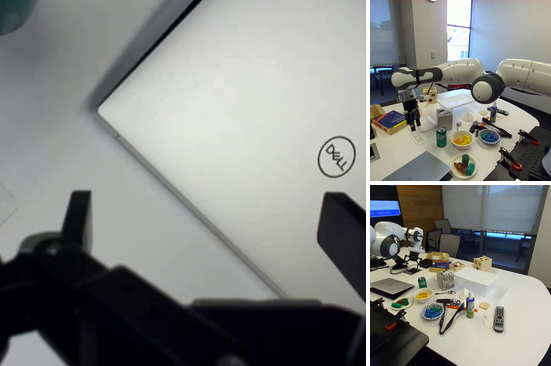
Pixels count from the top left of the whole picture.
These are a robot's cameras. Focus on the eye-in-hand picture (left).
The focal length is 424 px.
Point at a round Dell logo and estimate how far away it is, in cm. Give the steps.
Location: (336, 157)
Edge pixels: (336, 136), (336, 177)
Span in pixels = 177 - 136 = 41 px
Actual span: about 3.7 cm
Distance from the camera = focal length * actual span / span in pixels = 424 * 3.7 / 41 = 38.3 cm
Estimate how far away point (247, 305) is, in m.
0.10
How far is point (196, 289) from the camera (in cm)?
36.0
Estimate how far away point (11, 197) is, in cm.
30.2
